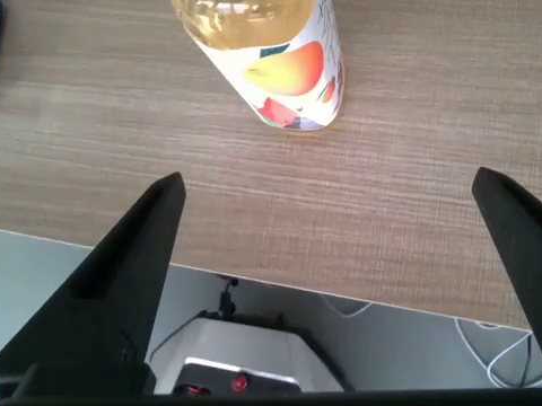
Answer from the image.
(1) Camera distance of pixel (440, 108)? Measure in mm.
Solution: I'd say 232 millimeters.
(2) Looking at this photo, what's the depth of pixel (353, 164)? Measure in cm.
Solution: It's roughly 24.3 centimeters from the lens.
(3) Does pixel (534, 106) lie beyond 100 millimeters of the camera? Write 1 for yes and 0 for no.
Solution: 1
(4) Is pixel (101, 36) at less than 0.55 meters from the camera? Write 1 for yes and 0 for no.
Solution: 1
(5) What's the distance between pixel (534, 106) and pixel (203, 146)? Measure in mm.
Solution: Looks like 225 millimeters.
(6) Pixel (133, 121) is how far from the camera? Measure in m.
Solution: The depth is 0.306 meters.
